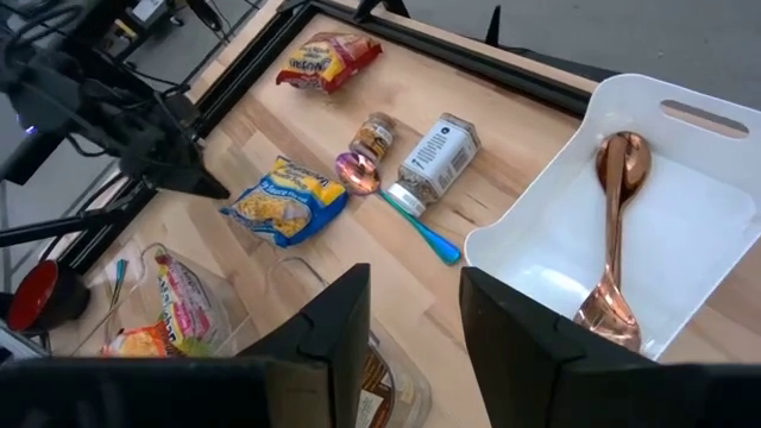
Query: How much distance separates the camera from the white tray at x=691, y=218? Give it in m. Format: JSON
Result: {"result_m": 0.304}
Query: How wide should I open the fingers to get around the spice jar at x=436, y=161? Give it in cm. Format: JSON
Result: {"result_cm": 5.3}
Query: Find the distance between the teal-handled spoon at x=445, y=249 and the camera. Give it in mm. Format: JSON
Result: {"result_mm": 387}
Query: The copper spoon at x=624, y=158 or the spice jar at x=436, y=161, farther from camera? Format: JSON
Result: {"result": "spice jar"}
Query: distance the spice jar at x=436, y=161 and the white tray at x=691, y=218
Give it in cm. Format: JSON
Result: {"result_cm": 21.7}
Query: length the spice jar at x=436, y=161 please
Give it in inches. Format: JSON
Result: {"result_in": 4.3}
